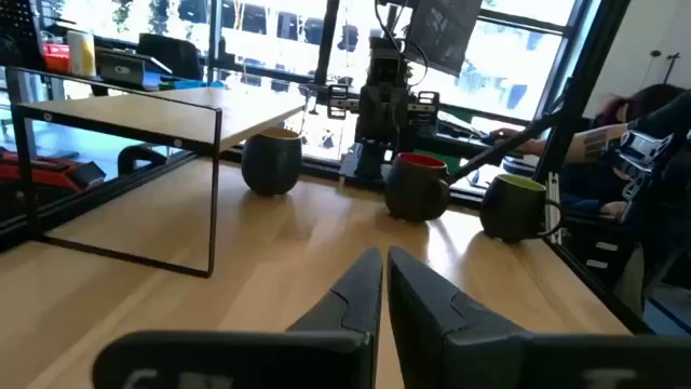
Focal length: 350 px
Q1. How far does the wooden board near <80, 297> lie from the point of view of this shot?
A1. Roughly 31.7 centimeters from the viewpoint.

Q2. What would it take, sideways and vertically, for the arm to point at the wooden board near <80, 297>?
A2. I'd say 25.7 centimeters left and 13.9 centimeters down.

